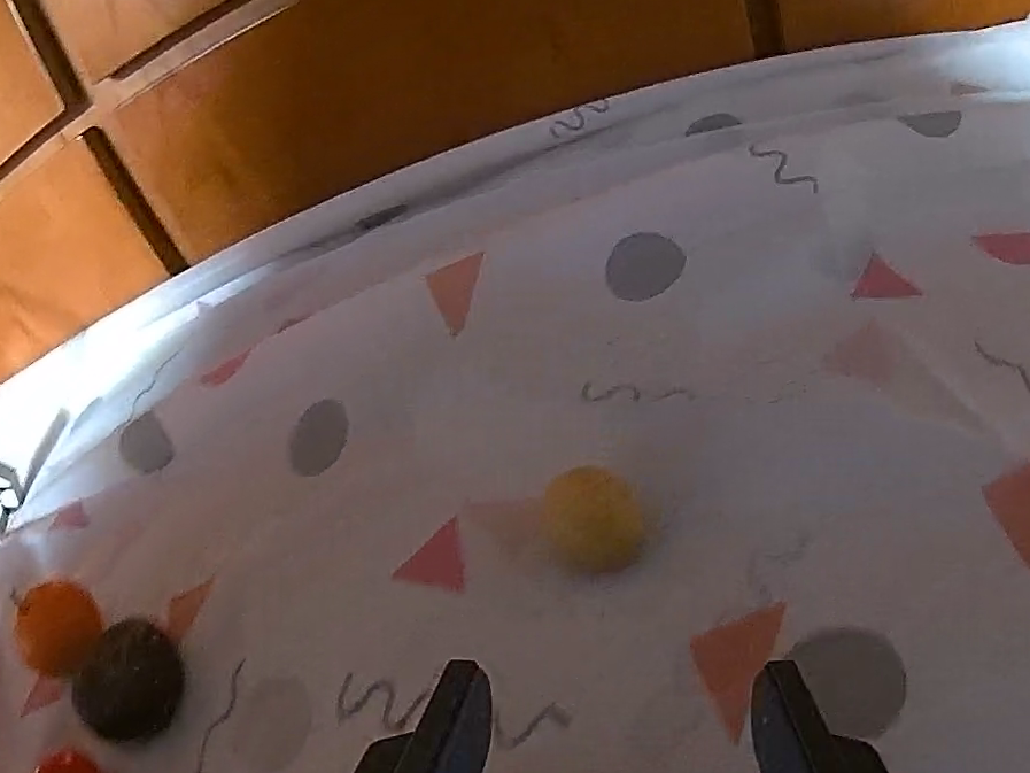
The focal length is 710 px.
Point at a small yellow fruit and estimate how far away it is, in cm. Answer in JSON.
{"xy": [593, 528], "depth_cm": 18.2}
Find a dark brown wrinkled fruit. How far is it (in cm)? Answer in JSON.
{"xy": [128, 689], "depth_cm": 17.7}
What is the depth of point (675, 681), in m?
0.164
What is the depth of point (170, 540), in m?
0.245
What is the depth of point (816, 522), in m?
0.182
